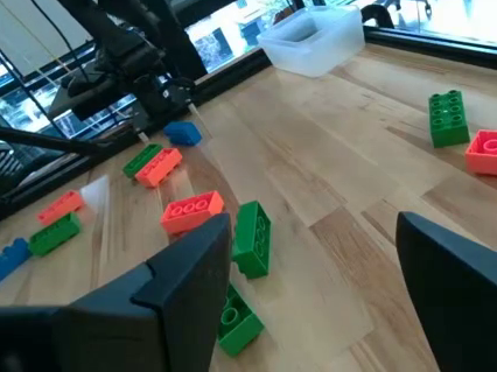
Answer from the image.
I'm about to grab the green brick at pixel <447, 118>. How wide is it?
Answer: 3.0 cm
Please report the distance between the lens and the green brick at pixel <447, 118>.
[1] 10.7 cm
[2] 19.5 cm
[3] 35.7 cm
[4] 5.8 cm
Answer: [3] 35.7 cm
